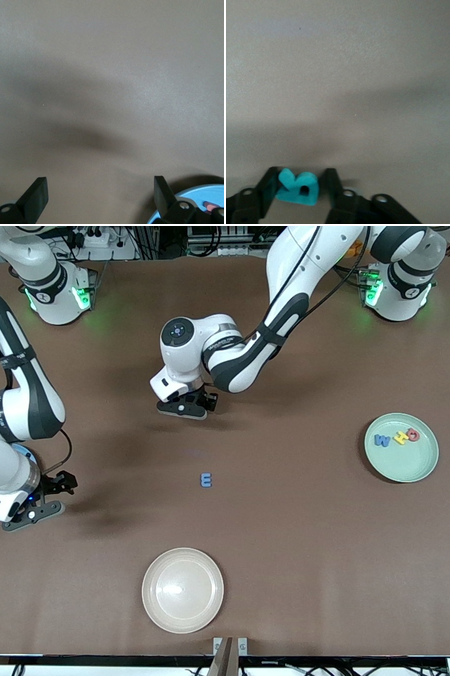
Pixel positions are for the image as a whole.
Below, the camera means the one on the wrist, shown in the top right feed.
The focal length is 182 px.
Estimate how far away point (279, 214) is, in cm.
15.5
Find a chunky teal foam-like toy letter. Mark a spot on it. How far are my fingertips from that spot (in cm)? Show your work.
Where the fingertips would meet: pixel (302, 182), depth ~ 16.4 cm
Chunky teal foam-like toy letter: pixel (298, 188), depth ~ 14.3 cm
Ahead = object depth - fingertip depth = 14.3 - 16.4 = -2.1 cm
Right of the fingertips ~ -0.2 cm
Down from the fingertips ~ -0.3 cm
Total distance = sqrt(ahead**2 + right**2 + down**2) = sqrt((-2.1)**2 + (-0.2)**2 + (-0.3)**2) = 2.1 cm
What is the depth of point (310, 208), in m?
0.154
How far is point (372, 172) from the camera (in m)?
0.149
